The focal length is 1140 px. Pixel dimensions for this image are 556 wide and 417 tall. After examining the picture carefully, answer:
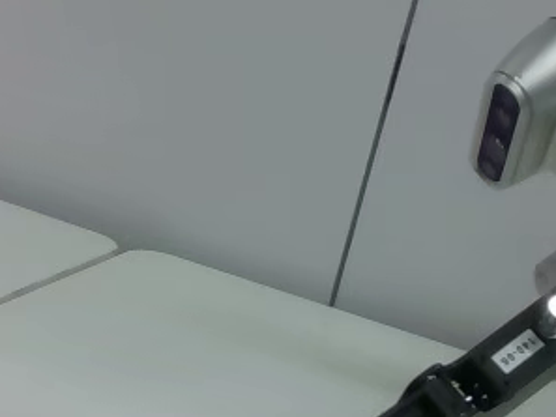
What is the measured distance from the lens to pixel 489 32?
2.768 ft

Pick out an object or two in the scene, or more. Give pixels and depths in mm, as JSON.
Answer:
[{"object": "pale panelled wall", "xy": [169, 42], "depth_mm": 898}]

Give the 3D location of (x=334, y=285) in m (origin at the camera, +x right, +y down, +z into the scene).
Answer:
(0.044, 0.061, 0.901)

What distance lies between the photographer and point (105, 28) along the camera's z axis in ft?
2.976

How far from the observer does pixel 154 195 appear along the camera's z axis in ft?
3.027

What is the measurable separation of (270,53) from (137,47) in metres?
0.108

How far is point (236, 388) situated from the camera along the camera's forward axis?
0.663m

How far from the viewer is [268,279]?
2.986ft

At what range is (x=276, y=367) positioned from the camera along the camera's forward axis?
2.331ft

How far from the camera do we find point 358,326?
83.5cm

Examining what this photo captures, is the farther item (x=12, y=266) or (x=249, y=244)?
(x=249, y=244)

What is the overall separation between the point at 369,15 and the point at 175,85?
6.31 inches

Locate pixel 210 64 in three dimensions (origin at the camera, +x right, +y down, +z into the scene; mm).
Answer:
(-53, -112, 893)

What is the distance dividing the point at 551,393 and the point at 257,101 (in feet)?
1.008

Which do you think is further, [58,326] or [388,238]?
[388,238]

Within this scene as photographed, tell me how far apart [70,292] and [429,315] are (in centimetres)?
29.0

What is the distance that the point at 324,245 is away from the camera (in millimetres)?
898

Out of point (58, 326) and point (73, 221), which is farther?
point (73, 221)
